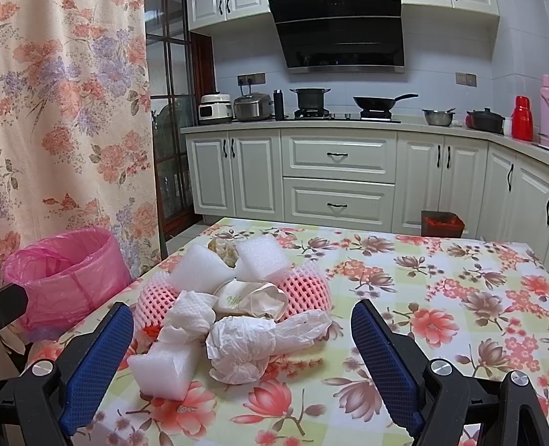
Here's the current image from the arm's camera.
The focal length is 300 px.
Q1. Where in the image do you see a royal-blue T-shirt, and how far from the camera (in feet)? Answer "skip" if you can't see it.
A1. skip

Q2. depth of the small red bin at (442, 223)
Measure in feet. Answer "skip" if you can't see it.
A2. Around 5.0 feet.

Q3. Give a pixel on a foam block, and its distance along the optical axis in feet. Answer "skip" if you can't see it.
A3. (168, 366), 0.9 feet

